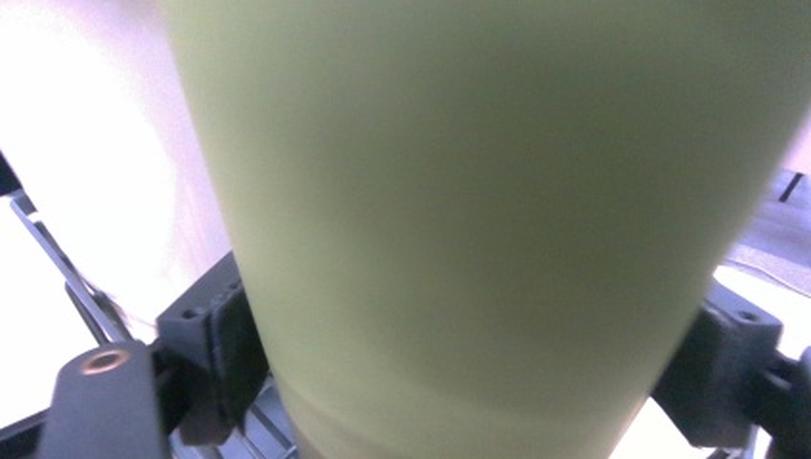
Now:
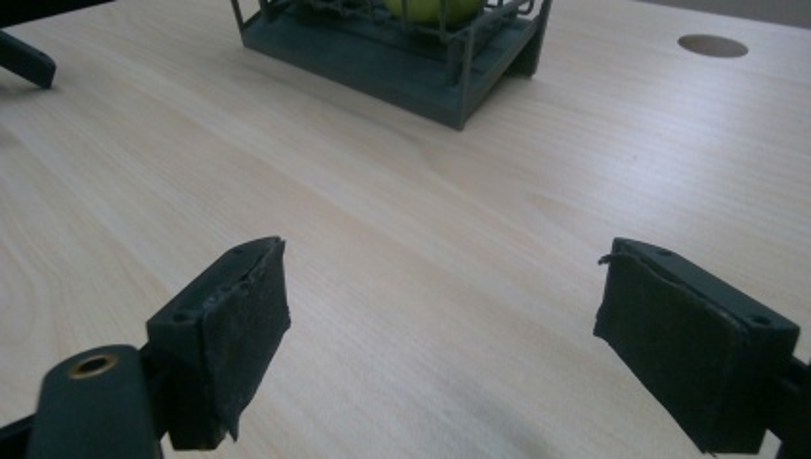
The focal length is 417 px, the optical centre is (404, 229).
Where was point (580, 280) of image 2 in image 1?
out of view
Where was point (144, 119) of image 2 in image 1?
out of view
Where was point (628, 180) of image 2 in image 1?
out of view
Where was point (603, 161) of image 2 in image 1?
out of view
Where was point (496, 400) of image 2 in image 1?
out of view
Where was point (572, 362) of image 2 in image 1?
out of view
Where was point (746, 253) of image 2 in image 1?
out of view
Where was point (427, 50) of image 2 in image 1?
out of view
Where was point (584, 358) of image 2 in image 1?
out of view
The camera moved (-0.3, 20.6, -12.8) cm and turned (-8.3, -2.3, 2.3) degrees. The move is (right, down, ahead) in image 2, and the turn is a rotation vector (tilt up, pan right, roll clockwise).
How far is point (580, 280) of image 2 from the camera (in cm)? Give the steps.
Match in image 1: out of view, so can't triangulate
Estimated depth ≈ 17.0 cm
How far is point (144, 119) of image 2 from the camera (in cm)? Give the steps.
Match in image 1: out of view, so can't triangulate
Estimated depth ≈ 27.6 cm
